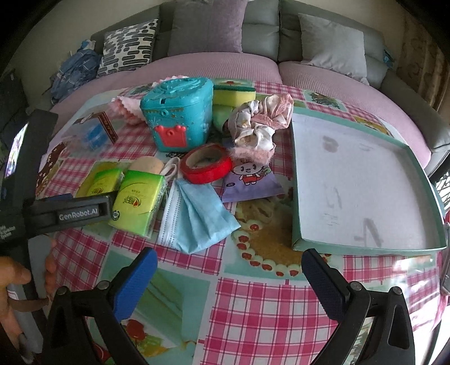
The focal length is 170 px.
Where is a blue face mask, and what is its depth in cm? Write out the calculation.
Pixel: (194, 219)
Edge pixels: (164, 210), (238, 228)
Span in pixels = √((238 - 164)² + (228 - 210)²) = 76 px
Actual span ≈ 6.9 cm
Distance from the camera = focal length · actual span / span in pixels = 170 · 6.9 / 76 = 15.4 cm
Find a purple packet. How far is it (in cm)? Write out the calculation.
Pixel: (247, 182)
Edge pixels: (224, 184), (275, 177)
Span in pixels = √((275 - 224)² + (184 - 177)²) = 51 px
Actual span ≈ 5.3 cm
Distance from the camera = focal length · actual span / span in pixels = 170 · 5.3 / 51 = 17.7 cm
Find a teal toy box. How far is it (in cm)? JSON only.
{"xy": [177, 115], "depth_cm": 16.6}
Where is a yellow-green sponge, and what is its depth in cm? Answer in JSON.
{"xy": [233, 94], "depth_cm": 20.9}
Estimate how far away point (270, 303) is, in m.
0.123
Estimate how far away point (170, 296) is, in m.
0.126
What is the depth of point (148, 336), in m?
0.101
